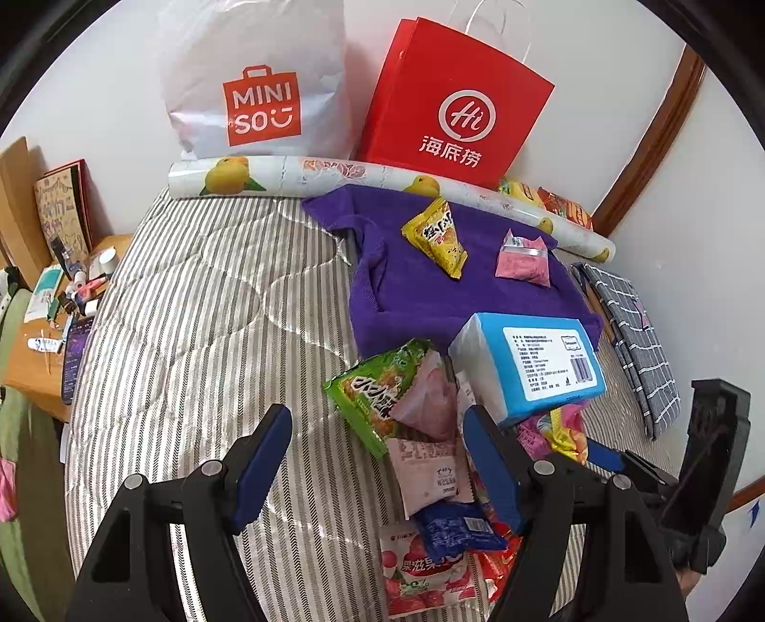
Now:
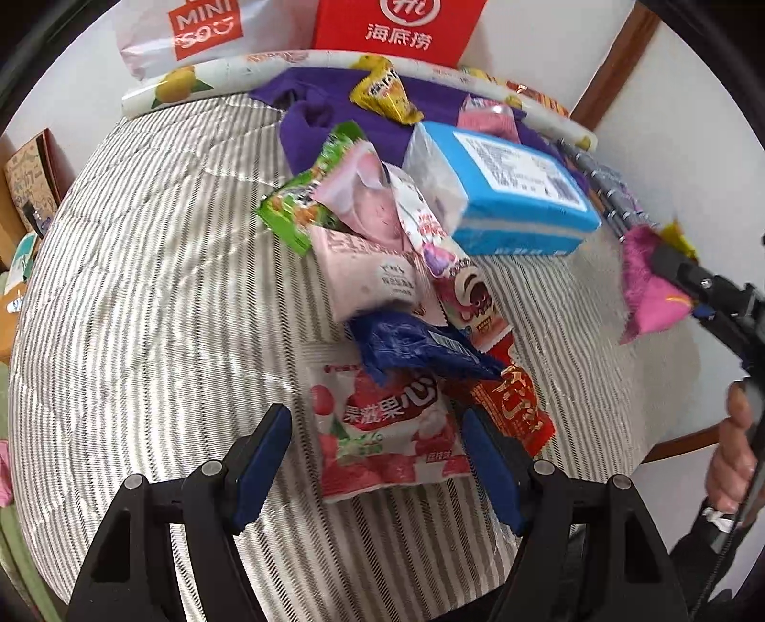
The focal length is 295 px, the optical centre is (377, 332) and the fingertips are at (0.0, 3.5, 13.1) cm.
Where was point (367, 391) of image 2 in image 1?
[417, 551]
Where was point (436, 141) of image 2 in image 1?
[487, 339]
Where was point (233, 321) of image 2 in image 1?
[318, 499]
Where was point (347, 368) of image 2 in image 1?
[405, 535]
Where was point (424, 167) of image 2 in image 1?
[474, 363]
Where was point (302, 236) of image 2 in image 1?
[378, 440]
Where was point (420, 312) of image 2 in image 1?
[456, 493]
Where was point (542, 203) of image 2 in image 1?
[562, 397]
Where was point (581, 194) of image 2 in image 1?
[594, 365]
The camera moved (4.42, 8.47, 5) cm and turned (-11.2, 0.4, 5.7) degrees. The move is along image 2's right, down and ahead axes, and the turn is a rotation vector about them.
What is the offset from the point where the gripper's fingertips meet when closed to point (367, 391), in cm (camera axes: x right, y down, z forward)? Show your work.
Match in image 1: (417, 551)
Lens distortion: too large to triangulate
Estimated depth ≈ 12.9 cm
Right of the camera = (x - centre x) * depth / focal length = (367 - 377) * 12.9 / 295 = -0.4 cm
Down from the camera = (y - centre y) * depth / focal length = (391 - 332) * 12.9 / 295 = 2.6 cm
From the fingertips = (right, down, depth) - fingertips = (-0.4, 2.6, 12.9) - (0.0, 3.5, 13.1) = (-0.4, -0.9, -0.2) cm
If I closed now, would that point be between the fingertips? yes
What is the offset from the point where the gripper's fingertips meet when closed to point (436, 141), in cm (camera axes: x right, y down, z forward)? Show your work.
Match in image 1: (487, 339)
Lens distortion: too large to triangulate
Estimated depth ≈ 15.9 cm
Right of the camera ≈ 3.8 cm
Down from the camera ≈ -12.4 cm
From the fingertips = (right, down, depth) - fingertips = (3.8, -12.4, 15.9) - (0.0, 3.5, 13.1) = (3.8, -15.9, 2.8) cm
If I closed now, would that point be between the fingertips? no
